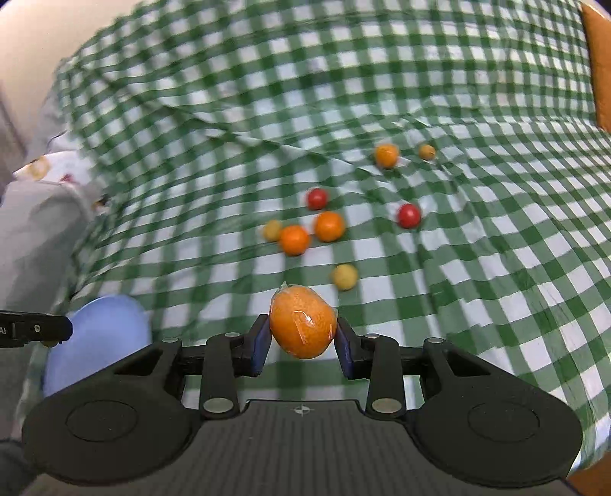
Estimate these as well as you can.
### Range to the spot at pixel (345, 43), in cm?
Around 43.3 centimeters.

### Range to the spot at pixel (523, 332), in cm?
Around 21.2 centimeters.

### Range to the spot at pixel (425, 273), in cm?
Around 28.5 centimeters.

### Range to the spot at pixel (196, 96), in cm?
Around 47.4 centimeters.

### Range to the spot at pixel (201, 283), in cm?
Around 34.6 centimeters.

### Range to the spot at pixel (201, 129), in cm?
Around 49.9 centimeters.

